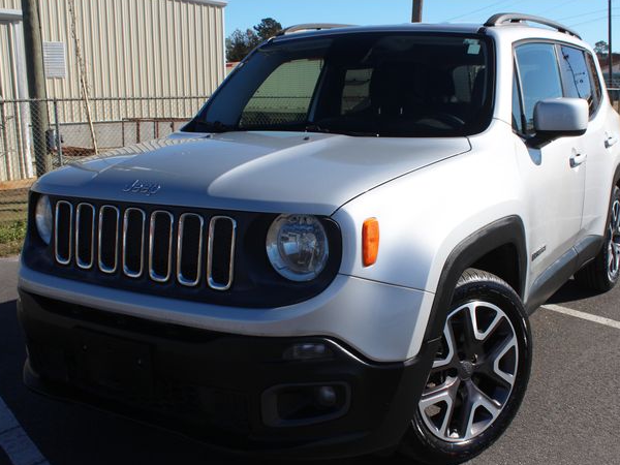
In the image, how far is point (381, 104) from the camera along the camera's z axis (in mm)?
3868

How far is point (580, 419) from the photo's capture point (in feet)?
11.7

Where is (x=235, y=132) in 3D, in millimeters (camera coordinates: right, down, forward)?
(-411, -547, 3903)

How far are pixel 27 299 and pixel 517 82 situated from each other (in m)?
2.69

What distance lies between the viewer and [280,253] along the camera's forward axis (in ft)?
8.41

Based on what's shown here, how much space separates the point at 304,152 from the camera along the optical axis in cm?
312

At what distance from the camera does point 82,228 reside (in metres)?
2.98

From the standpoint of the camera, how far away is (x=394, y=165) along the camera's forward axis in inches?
114

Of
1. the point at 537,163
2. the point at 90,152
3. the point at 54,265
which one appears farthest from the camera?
the point at 90,152

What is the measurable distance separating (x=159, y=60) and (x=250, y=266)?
17813mm

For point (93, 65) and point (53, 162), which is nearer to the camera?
point (53, 162)

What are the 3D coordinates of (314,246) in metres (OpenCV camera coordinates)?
(0.02, 0.05, 2.54)

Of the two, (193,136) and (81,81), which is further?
(81,81)

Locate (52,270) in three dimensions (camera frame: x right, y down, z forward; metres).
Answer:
(-1.10, 0.16, 3.03)

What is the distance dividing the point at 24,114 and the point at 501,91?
1267 centimetres

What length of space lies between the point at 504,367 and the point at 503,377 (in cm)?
7

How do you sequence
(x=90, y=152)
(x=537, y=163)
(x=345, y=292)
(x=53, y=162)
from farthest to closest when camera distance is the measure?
(x=90, y=152) → (x=53, y=162) → (x=537, y=163) → (x=345, y=292)

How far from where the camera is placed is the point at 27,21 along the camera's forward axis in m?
10.0

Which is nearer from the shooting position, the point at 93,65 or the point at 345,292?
the point at 345,292

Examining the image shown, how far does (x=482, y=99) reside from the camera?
363 cm

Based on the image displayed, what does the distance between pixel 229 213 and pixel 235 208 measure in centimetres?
3

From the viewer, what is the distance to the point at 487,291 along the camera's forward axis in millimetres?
3082

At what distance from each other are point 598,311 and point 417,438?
9.70ft
